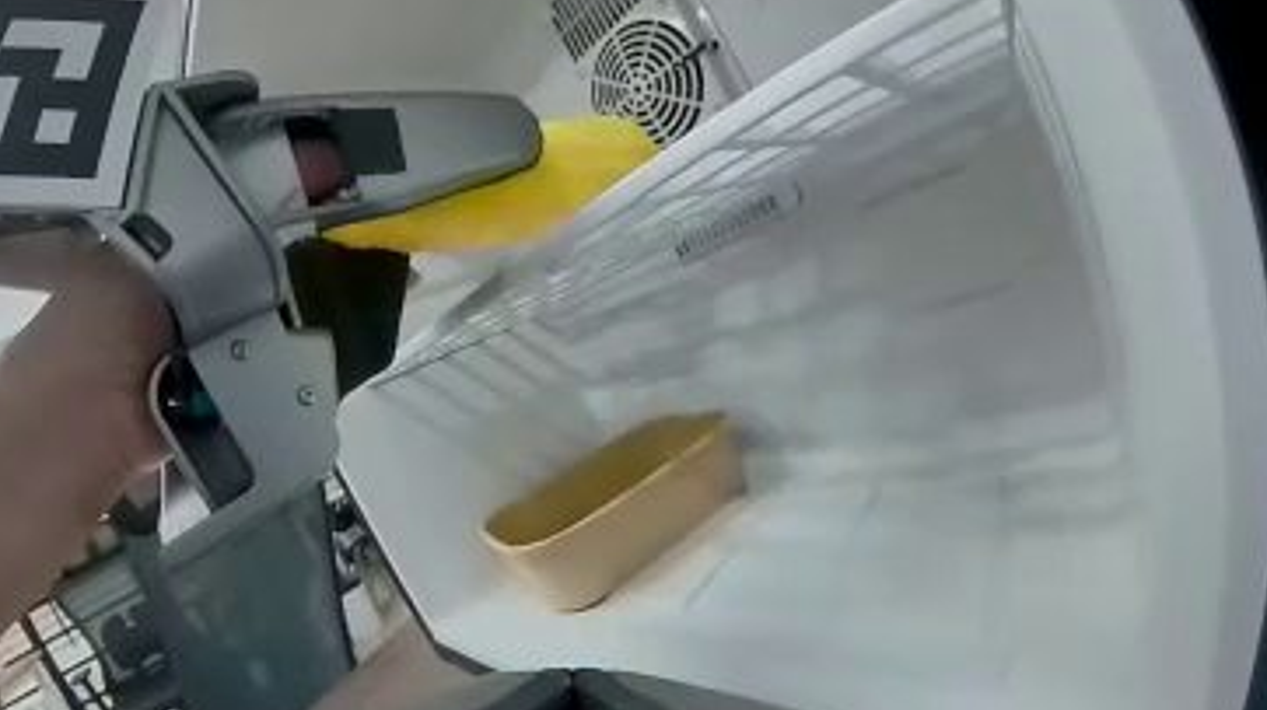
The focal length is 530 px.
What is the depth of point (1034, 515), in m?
0.18
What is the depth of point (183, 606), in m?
0.77
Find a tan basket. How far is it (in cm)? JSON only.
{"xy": [579, 536], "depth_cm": 27.4}
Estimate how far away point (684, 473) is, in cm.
30.1
